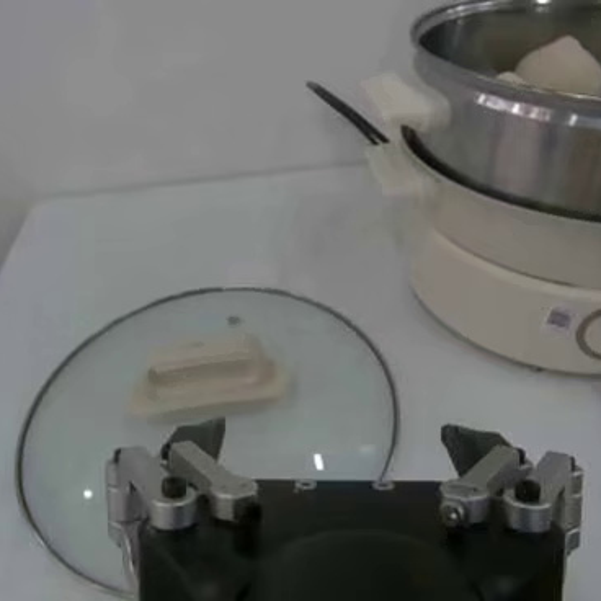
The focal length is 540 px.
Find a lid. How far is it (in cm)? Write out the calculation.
Pixel: (250, 350)
Edges: (18, 499), (371, 344)
Apparent span = sqrt((371 - 18)^2 + (499 - 344)^2) = 386 px
Real span ≈ 27.7 cm
Distance = focal length * real span / apparent span = 540 * 27.7 / 386 = 38.8 cm
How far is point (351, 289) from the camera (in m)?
0.513
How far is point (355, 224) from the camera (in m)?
0.602
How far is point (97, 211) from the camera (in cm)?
63.0
